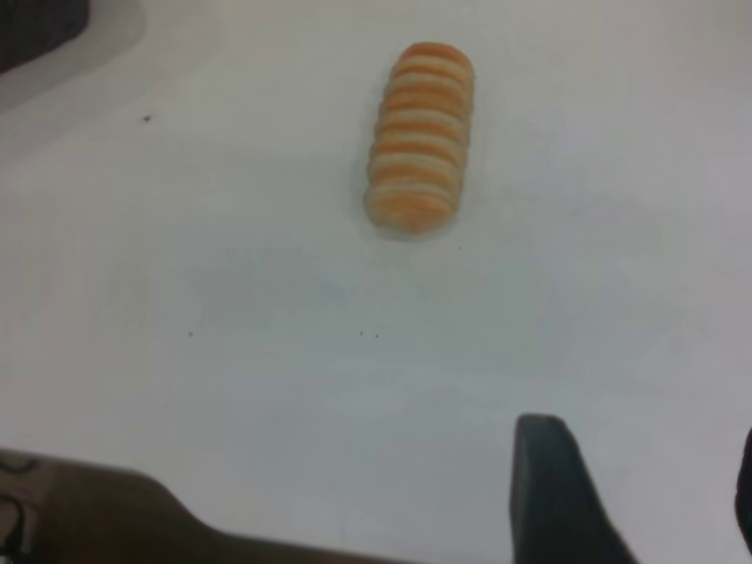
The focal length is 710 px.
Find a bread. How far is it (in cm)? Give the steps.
Pixel: (418, 152)
Endpoints: (375, 131), (468, 144)
Size in the image = sqrt((468 - 375)^2 + (144 - 131)^2) = 94 px
Physical size ≈ 6.3 cm
Distance = focal length * physical size / size in the image = 710 * 6.3 / 94 = 47.6 cm
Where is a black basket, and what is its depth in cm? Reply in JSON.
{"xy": [35, 26], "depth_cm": 51.1}
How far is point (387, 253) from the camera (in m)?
0.473
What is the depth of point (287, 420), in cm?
42.3
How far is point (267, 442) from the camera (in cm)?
41.7
